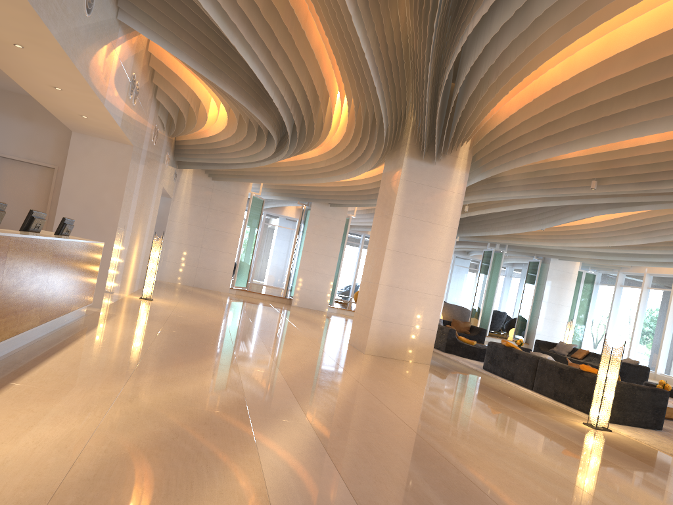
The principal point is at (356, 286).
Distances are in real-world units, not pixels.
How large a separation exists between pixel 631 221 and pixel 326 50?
9.29m

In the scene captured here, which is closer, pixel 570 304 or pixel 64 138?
pixel 64 138

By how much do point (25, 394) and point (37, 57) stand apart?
306cm

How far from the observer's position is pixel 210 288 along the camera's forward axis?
62.7 feet

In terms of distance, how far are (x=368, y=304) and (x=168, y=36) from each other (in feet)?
18.0

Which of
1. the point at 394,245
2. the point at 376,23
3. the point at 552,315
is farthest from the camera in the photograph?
the point at 552,315

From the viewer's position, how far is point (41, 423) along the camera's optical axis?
11.5ft

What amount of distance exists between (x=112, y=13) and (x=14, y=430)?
4.69 m

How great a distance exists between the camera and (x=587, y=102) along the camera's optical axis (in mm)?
6812

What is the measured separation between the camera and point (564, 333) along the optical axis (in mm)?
22060

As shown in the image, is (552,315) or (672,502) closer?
(672,502)

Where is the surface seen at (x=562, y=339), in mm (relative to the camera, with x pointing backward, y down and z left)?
(-22072, 2023, -7810)

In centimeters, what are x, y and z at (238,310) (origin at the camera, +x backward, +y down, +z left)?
(-1380, 56, 280)

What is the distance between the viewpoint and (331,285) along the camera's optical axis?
64.9 feet

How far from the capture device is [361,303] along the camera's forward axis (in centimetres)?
1107

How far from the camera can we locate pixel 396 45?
6.43m

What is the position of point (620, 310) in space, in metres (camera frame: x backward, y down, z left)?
(-21.50, 0.90, -9.74)

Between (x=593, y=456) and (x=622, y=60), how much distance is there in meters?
4.02

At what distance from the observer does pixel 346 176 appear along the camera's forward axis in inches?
536

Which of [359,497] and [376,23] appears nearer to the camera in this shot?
[359,497]

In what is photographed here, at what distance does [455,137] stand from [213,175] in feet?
35.4

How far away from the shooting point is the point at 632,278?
69.6 ft

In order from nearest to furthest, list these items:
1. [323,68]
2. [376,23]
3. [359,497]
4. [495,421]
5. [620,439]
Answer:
[359,497] → [376,23] → [495,421] → [620,439] → [323,68]
